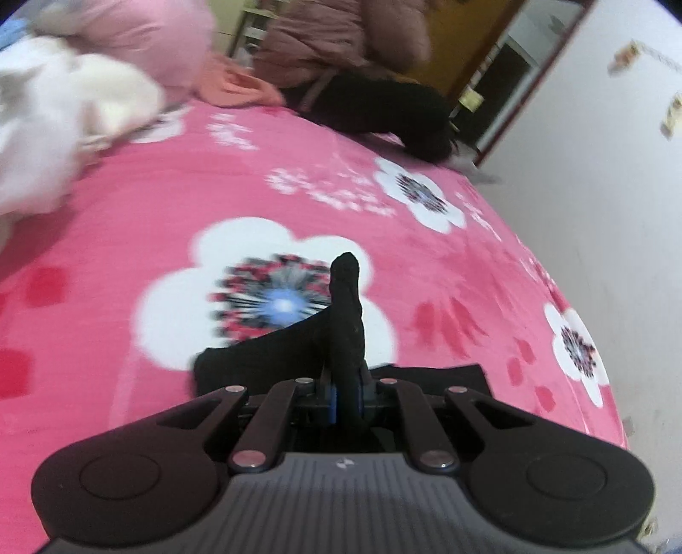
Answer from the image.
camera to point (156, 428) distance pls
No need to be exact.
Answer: The camera is separated from point (156, 428) by 7 centimetres.
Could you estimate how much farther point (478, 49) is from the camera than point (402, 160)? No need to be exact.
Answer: The difference in camera distance, point (478, 49) minus point (402, 160), is 96 centimetres.
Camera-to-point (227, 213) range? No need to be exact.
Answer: In this image, the depth of point (227, 213) is roughly 33 centimetres.
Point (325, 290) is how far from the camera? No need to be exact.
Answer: Relative to the camera, point (325, 290) sits at a depth of 33 centimetres.
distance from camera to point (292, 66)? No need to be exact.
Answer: Relative to the camera, point (292, 66) sits at a depth of 59 centimetres.
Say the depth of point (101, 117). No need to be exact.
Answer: Seen from the camera, point (101, 117) lies at a depth of 26 centimetres.
